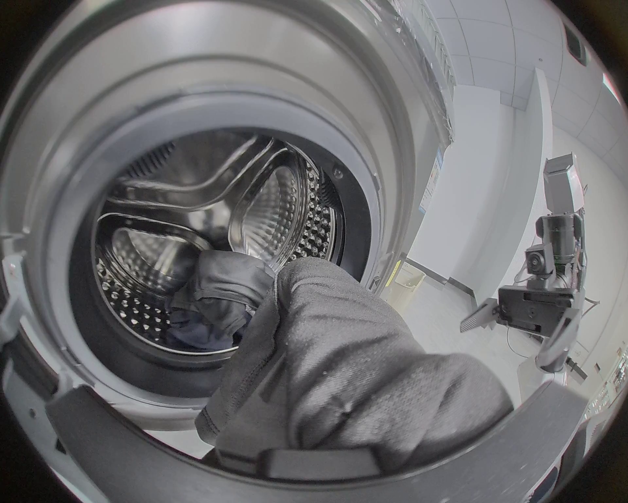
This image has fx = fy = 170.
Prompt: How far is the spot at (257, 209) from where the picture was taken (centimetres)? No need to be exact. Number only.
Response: 39

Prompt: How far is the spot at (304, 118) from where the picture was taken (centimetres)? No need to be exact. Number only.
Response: 8

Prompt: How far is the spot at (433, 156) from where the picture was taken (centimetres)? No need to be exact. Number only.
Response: 20

